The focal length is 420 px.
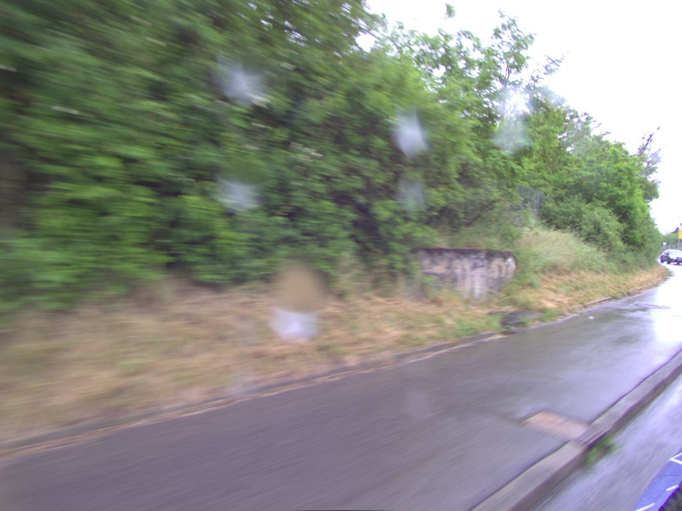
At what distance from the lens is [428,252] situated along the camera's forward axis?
7661mm

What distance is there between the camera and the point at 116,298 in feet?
13.4

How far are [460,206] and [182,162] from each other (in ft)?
20.3

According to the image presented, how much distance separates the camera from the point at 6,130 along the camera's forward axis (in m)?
3.59

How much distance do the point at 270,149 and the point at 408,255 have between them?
3088 millimetres

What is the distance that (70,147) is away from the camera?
11.9 feet

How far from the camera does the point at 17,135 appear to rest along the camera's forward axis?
134 inches

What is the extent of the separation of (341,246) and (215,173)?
199 centimetres

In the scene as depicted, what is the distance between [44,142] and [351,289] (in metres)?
4.08

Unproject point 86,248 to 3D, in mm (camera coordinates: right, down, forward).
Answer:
(-2302, -65, 3843)

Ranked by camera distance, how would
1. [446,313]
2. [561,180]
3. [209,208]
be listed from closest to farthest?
1. [209,208]
2. [446,313]
3. [561,180]

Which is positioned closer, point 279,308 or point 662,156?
point 279,308

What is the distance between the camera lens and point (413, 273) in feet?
23.9

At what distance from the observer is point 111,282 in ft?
13.5

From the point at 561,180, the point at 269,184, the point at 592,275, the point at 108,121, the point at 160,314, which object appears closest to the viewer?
the point at 108,121

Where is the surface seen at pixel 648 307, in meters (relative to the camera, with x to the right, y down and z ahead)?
(7.26, 1.18, 9.93)

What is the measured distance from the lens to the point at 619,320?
821 cm

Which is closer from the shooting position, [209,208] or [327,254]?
[209,208]

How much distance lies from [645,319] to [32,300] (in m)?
9.93

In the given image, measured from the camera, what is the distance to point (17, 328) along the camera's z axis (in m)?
3.50

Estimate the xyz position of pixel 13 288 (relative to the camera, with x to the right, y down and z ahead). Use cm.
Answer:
(-274, 26, 356)

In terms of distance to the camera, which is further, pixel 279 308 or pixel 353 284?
pixel 353 284

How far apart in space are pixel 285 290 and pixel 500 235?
21.6ft
